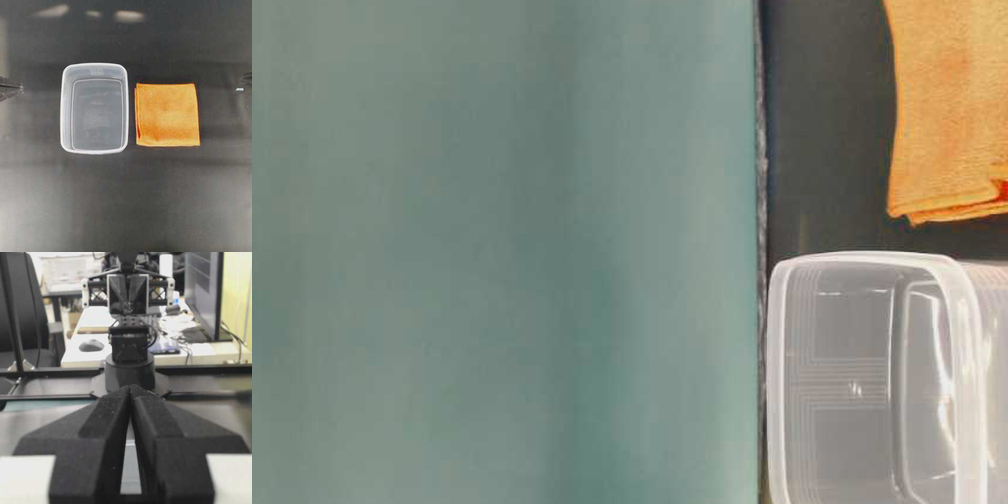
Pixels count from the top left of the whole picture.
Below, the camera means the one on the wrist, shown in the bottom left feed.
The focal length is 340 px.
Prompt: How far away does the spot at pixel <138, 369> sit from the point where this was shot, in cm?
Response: The camera is 67.6 cm from the spot at pixel <138, 369>.

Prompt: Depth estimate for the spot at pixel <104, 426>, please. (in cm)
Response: It's 9.5 cm away.

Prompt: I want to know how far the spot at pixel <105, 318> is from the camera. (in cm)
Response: The spot at pixel <105, 318> sits about 150.8 cm away.

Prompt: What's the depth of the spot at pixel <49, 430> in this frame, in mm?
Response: Roughly 90 mm from the viewpoint.

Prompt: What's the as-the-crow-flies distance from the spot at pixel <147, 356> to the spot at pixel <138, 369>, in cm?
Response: They're about 3.7 cm apart.

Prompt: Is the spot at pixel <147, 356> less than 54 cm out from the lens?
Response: no

